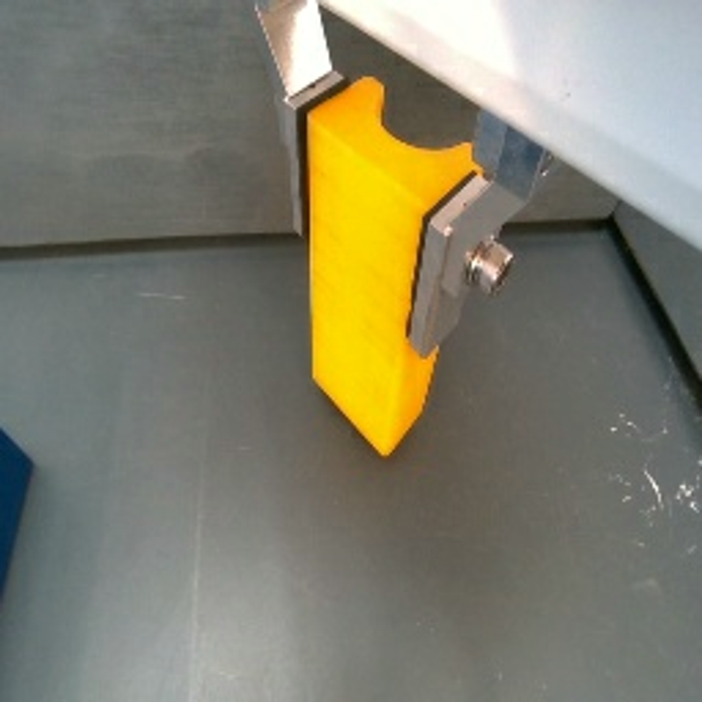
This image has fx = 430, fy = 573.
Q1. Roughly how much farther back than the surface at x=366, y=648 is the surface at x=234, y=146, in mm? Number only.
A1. 81

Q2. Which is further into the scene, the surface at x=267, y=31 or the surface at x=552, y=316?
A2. surface at x=552, y=316

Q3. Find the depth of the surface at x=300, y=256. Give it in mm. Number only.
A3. 258

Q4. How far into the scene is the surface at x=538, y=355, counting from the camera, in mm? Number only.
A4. 231

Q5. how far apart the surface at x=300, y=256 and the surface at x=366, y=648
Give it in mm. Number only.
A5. 163

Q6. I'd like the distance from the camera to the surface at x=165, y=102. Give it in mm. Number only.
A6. 237

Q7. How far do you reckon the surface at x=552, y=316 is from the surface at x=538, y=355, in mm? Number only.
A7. 25

